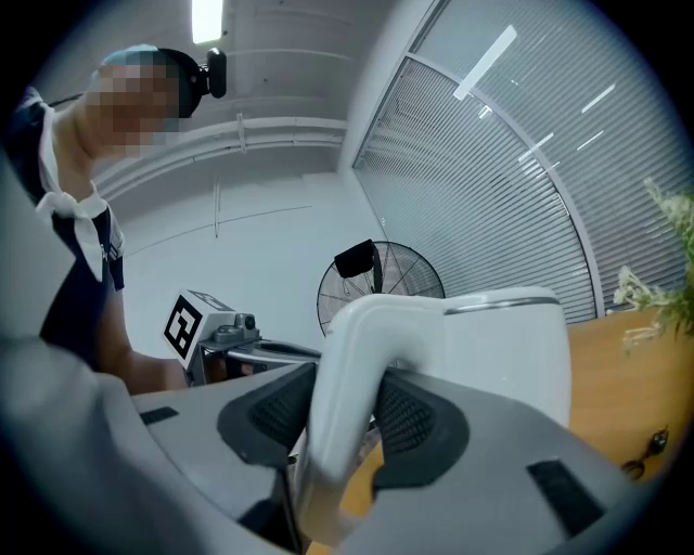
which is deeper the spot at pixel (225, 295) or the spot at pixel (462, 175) the spot at pixel (225, 295)
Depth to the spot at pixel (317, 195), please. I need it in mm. 1472 mm
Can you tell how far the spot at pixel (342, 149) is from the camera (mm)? 1416 mm
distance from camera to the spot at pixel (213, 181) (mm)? 1219 mm
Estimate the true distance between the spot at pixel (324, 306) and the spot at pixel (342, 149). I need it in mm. 1567 mm
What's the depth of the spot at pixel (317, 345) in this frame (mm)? 1094 mm
